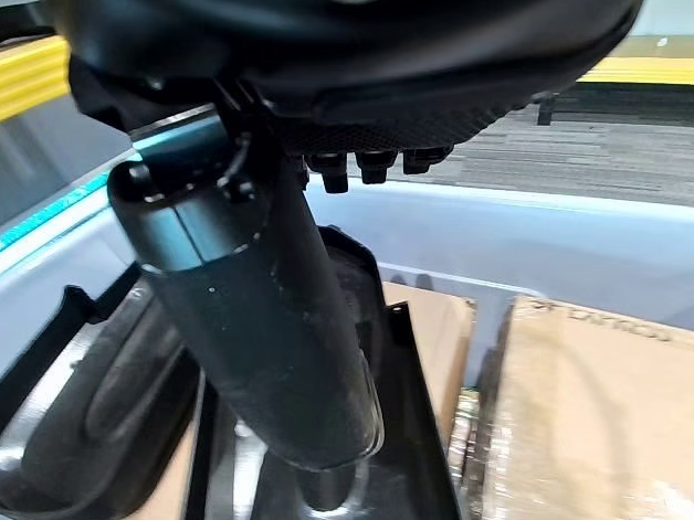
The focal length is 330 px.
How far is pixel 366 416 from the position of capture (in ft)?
0.293

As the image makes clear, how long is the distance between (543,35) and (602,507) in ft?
0.628

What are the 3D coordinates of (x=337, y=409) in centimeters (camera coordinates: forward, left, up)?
(7.9, 0.2, -3.6)

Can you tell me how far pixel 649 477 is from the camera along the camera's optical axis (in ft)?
0.487

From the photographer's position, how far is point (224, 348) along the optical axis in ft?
0.201

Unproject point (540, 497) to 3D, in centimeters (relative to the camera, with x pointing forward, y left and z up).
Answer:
(14.9, -8.8, -10.8)

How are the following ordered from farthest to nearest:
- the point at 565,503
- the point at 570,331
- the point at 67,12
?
the point at 570,331, the point at 565,503, the point at 67,12

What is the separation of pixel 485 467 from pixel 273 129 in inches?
7.21

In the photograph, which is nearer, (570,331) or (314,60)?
(314,60)

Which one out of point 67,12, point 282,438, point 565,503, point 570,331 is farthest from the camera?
point 570,331

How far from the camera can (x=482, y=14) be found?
0.144 ft

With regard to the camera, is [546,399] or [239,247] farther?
[546,399]

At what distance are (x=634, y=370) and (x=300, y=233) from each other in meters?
0.217

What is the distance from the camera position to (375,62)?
0.153ft

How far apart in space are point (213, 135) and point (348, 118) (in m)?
0.021

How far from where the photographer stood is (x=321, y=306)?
66 mm

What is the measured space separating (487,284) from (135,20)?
0.956 feet

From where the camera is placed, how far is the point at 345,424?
0.274 ft

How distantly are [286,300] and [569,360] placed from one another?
0.655 ft

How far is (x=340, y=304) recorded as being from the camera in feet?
0.241

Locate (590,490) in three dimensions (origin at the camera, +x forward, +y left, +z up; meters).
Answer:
(0.149, -0.111, -0.105)

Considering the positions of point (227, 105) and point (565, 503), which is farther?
point (565, 503)

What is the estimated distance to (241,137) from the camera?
0.172 ft
